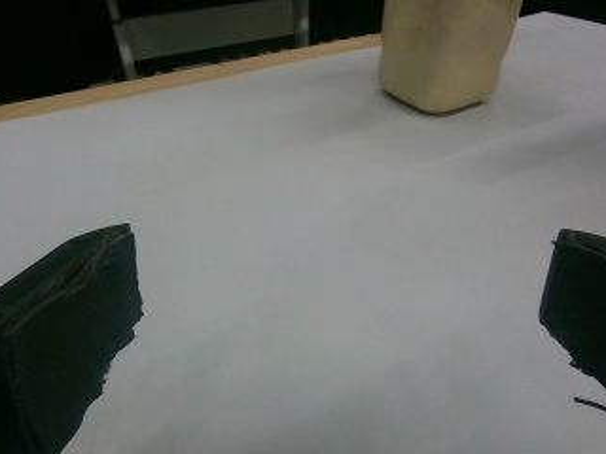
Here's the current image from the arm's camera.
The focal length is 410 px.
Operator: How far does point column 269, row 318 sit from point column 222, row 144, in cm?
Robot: 16.5 cm.
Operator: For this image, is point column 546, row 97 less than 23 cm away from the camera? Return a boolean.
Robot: False
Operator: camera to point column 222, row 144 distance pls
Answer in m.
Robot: 0.307 m.
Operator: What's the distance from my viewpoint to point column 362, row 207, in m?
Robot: 0.248 m.
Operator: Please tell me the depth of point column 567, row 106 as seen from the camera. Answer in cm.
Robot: 35.5 cm.
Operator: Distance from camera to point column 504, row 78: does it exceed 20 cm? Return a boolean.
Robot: True
